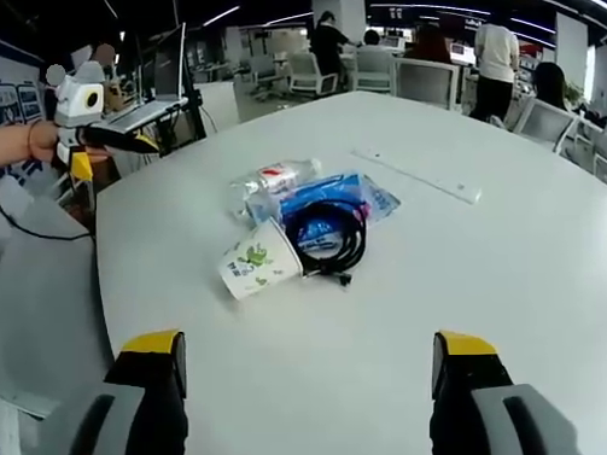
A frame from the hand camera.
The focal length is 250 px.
Input: If the items were listed from top to bottom as they appear in the image, would the bottle at x=272, y=178 come before the cup?
Output: yes
Input: If the only one of the cup and the bottle at x=272, y=178 left unmoved is the one nearest the lens, is the bottle at x=272, y=178 left unmoved?
Output: no
Input: If the image is covered over from the bottom upward, is the cup hidden before the long white strip?
Output: yes
Input: An instruction says 'move ___ from the cup to reach the long white strip' in the camera's view. Which word would make it wrong, left or right?
Output: left
Input: To make the cup as far from the camera as the long white strip, which way would the cup need to move, away from the camera or toward the camera?
Output: away from the camera
Input: Suppose the long white strip stays put and the cup is blown toward it. Would the cup drift to the right in the photo?
Output: yes
